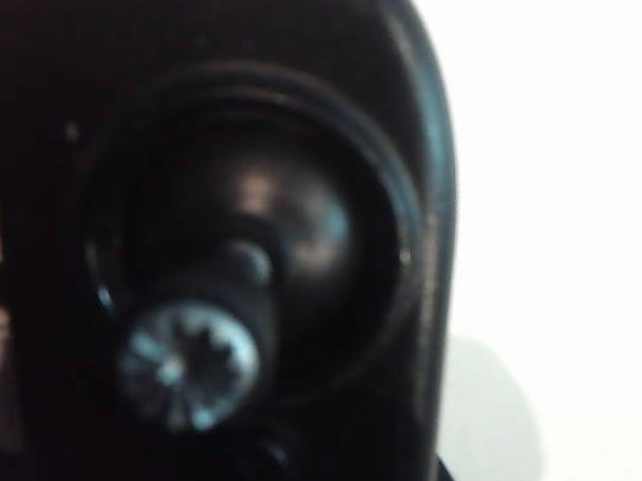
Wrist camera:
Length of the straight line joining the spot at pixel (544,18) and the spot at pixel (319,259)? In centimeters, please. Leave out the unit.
4.9
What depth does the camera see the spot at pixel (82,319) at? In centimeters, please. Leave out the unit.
6.4
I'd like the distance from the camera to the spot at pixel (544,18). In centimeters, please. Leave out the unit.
7.8
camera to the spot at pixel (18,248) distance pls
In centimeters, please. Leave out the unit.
6.4
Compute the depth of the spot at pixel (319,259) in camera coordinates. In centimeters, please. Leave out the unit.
6.0
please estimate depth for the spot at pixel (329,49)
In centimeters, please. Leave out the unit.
5.5
